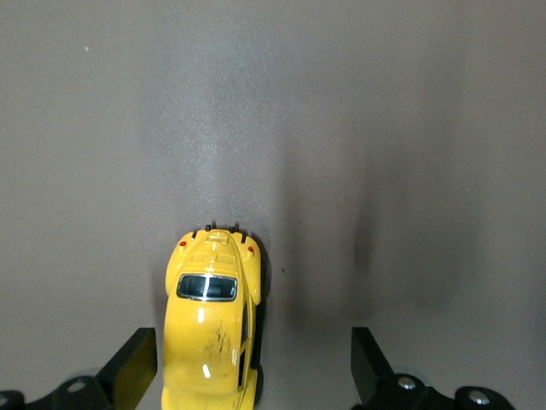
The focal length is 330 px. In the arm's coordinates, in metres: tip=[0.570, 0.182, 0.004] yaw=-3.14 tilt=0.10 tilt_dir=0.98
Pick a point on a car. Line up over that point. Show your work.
Car: pixel (211, 319)
Going straight down, the gripper lands at: (254, 333)
Offset right in the picture ≈ -0.014 m
Offset up in the picture ≈ 0.024 m
Picture right, in the arm's axes = (cos(yaw), sin(yaw)) = (cos(-3.14), sin(-3.14)) = (-1.000, -0.002)
Picture up, in the arm's axes = (-sin(yaw), cos(yaw)) = (0.002, -1.000)
Move = offset right * picture right + offset up * picture up = -0.014 * (-1.000, -0.002) + 0.024 * (0.002, -1.000) = (0.014, -0.024) m
Goal = tip + move = (0.570, 0.182) + (0.014, -0.024) = (0.584, 0.158) m
Length of the move = sqrt(0.014^2 + (-0.024)^2) = 0.028 m
Lined up before moving (within 0.02 m)? 0.028 >= 0.02, so no
